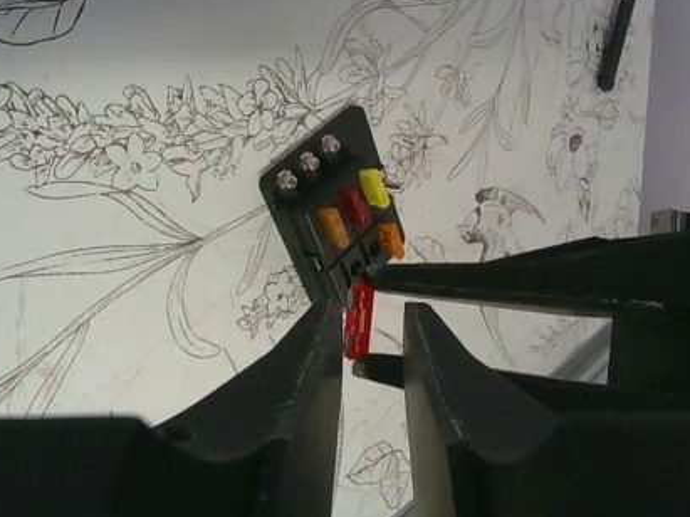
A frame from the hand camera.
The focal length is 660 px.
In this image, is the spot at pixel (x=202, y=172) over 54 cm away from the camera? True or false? False.
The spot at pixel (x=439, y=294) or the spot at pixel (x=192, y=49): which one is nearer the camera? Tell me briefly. The spot at pixel (x=439, y=294) is closer.
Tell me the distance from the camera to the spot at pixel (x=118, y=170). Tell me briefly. That's 23.5 cm.
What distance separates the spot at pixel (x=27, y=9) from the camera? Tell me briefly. The camera is 20.3 cm from the spot at pixel (x=27, y=9).
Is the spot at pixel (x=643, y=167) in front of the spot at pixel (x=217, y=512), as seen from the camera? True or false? False.
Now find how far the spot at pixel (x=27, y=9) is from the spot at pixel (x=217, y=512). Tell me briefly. Somewhere around 20.1 cm.
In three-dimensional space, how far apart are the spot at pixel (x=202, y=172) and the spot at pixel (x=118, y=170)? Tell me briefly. My estimate is 3.6 cm.
